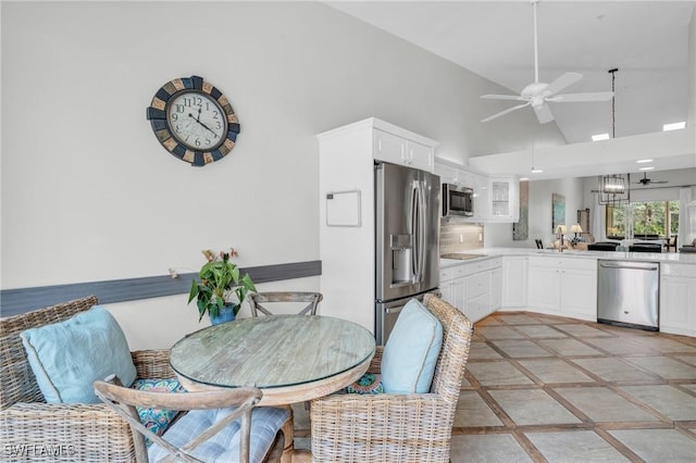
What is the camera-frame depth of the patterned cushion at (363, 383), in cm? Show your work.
Edges: (344, 389), (382, 388)
Physical size parallel to the image plane: about 19.5 cm
Size in pixels = sqrt((382 - 344)^2 + (389 - 388)^2) = 38 px
Focal length: about 350 px
Depth = focal length * physical size / size in pixels = 350 * 19.5 / 38 = 179.6 cm
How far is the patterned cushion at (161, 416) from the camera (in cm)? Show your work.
Edges: (158, 378), (158, 436)
Physical size parallel to the image plane: about 25.4 cm
Size in pixels = 436 - 378 = 58 px
Depth = focal length * physical size / size in pixels = 350 * 25.4 / 58 = 153.3 cm
